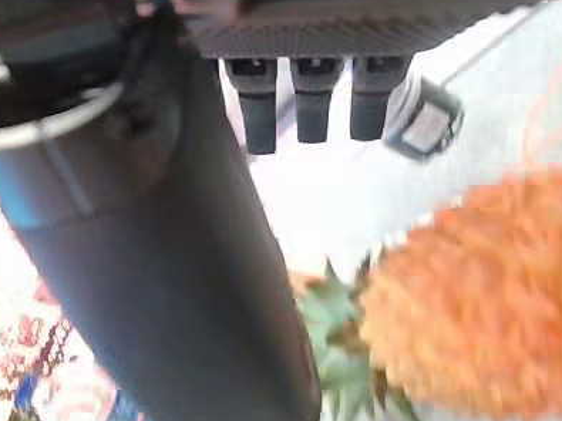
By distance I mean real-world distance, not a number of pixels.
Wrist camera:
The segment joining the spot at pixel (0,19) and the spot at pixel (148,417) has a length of 0.08 metres.
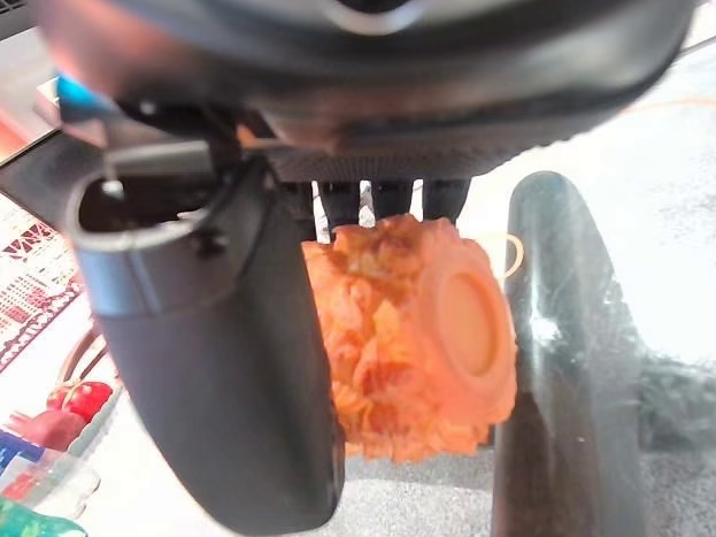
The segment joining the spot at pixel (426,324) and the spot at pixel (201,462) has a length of 0.07 metres.
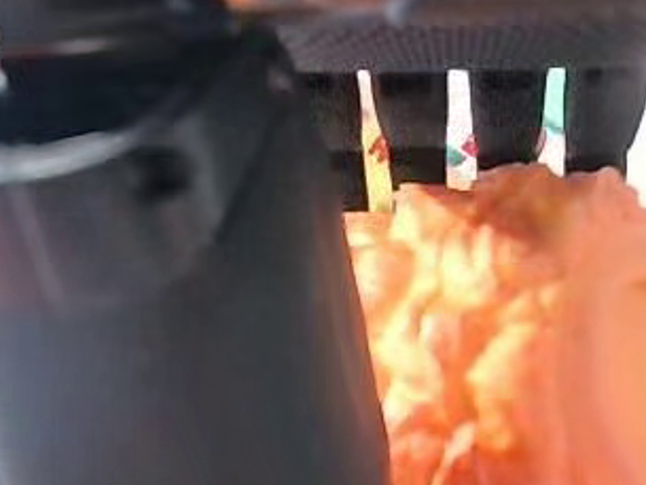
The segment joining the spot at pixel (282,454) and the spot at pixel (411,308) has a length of 0.05 metres.
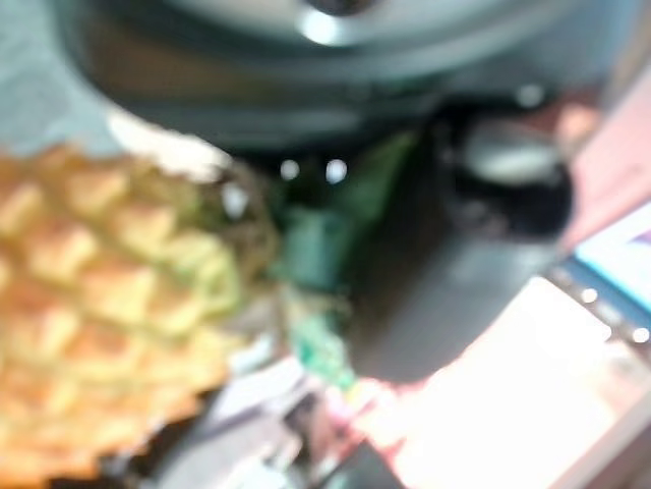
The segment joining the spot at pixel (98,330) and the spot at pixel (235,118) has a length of 0.07 metres.
